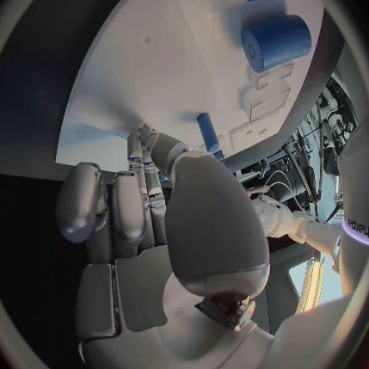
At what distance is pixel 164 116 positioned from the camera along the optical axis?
117mm

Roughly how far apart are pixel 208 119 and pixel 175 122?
4.0 centimetres

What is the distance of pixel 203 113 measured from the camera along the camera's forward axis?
12.9 cm

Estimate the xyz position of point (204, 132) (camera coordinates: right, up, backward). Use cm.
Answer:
(2.3, 4.7, -12.7)

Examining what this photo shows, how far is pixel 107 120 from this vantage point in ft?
0.303

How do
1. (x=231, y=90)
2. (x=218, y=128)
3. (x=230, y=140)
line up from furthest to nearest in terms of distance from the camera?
(x=230, y=140)
(x=218, y=128)
(x=231, y=90)

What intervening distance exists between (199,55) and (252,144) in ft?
1.005

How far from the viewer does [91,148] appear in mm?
125

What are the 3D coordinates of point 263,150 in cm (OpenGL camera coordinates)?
(36.1, 11.6, -45.1)

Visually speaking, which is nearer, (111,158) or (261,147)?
(111,158)

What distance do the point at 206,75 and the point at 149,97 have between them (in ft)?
0.187

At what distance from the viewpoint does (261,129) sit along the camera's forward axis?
0.739ft

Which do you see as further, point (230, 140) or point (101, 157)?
point (230, 140)

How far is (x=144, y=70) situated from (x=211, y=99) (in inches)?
3.25

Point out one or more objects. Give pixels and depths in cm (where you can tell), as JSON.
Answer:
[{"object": "thick blue cylinder", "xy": [276, 41]}, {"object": "short blue peg", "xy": [208, 132], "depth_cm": 12.4}]

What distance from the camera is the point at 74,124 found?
0.081m

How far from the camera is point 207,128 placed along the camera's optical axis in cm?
12.5

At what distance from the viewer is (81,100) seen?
0.061 meters
